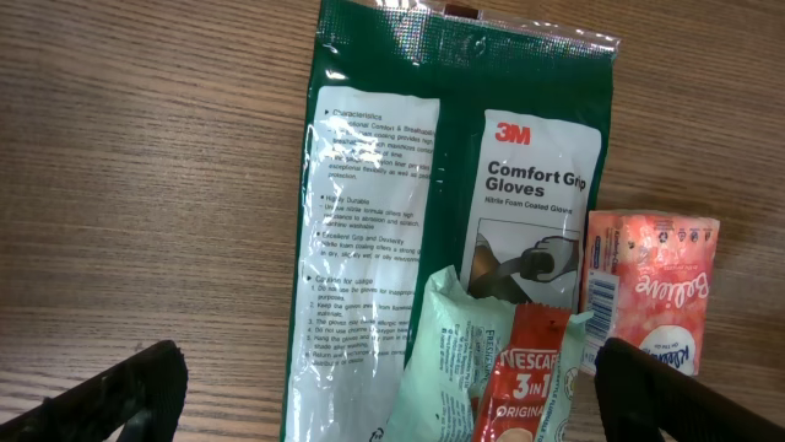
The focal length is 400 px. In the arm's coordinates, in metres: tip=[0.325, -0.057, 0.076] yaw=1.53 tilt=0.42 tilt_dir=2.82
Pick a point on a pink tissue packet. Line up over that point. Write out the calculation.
Pink tissue packet: at (650, 249)
Spot straight below the gripper: (369, 294)
Error right in the picture ~ 0.115 m
Error up in the picture ~ 0.021 m
Picture right, in the arm's axes = (cos(yaw), sin(yaw)) = (cos(1.53), sin(1.53)) = (0.041, 0.999)
Picture up, in the arm's axes = (-sin(yaw), cos(yaw)) = (-0.999, 0.041)
Move = error right * picture right + error up * picture up = 0.115 * (0.041, 0.999) + 0.021 * (-0.999, 0.041) = (-0.016, 0.116) m
New position = tip + move = (0.325, -0.057) + (-0.016, 0.116) = (0.309, 0.059) m
Distance to move = sqrt((-0.016)**2 + 0.116**2) = 0.117 m
Lined up before moving (within 0.02 m)? 0.117 >= 0.02, so no
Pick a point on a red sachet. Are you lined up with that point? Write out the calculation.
Red sachet: at (519, 382)
Spot straight below the gripper: (369, 294)
Error right in the picture ~ 0.047 m
Error up in the picture ~ -0.020 m
Picture right, in the arm's axes = (cos(yaw), sin(yaw)) = (cos(1.53), sin(1.53)) = (0.041, 0.999)
Picture up, in the arm's axes = (-sin(yaw), cos(yaw)) = (-0.999, 0.041)
Move = error right * picture right + error up * picture up = 0.047 * (0.041, 0.999) + (-0.020) * (-0.999, 0.041) = (0.022, 0.046) m
New position = tip + move = (0.325, -0.057) + (0.022, 0.046) = (0.347, -0.011) m
Distance to move = sqrt(0.022**2 + 0.046**2) = 0.051 m
Lined up (within 0.02 m)? 0.051 >= 0.02, so no
